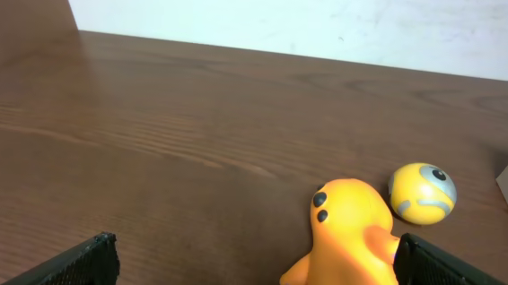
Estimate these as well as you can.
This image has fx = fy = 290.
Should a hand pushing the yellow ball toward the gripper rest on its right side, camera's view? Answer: yes
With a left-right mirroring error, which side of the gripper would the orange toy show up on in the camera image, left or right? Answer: left
